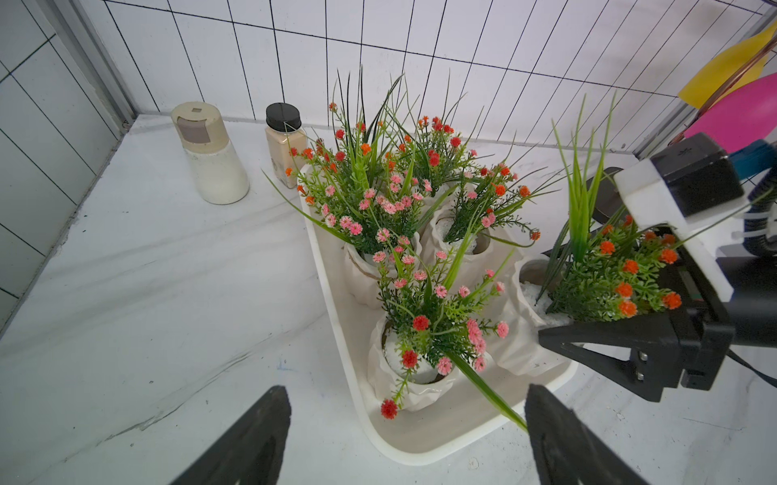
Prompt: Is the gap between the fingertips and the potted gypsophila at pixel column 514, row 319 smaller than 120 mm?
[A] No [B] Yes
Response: [A]

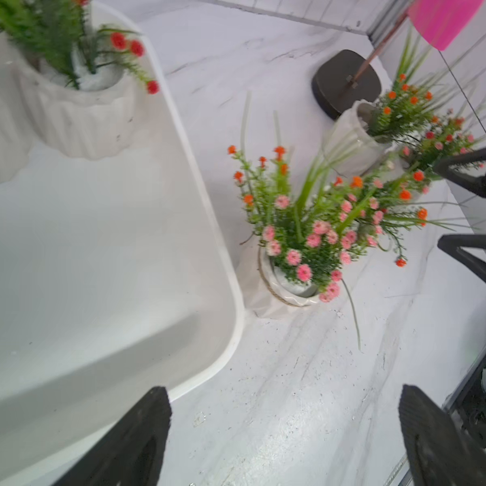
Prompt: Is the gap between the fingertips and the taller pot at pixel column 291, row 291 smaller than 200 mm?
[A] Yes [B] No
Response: [A]

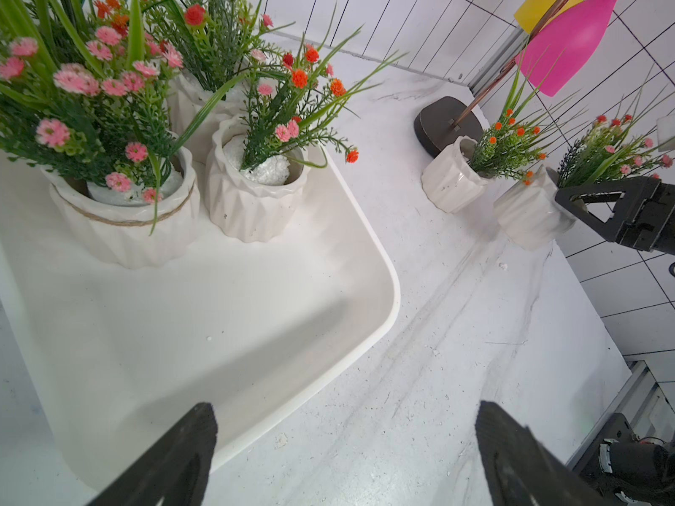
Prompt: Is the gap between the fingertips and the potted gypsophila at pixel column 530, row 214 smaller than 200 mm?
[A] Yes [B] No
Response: [B]

